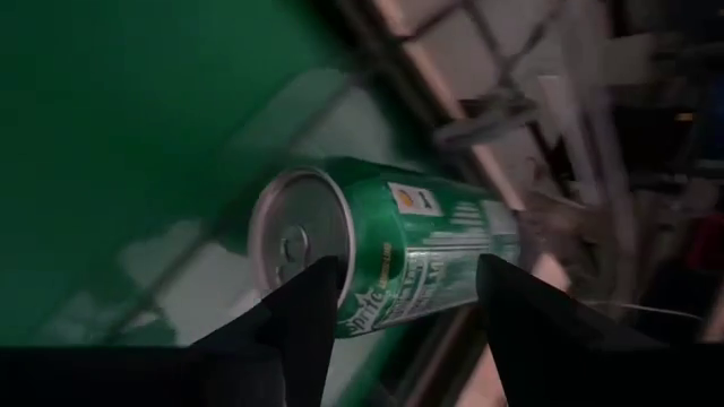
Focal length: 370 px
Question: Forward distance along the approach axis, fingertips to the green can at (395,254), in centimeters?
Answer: 1.0

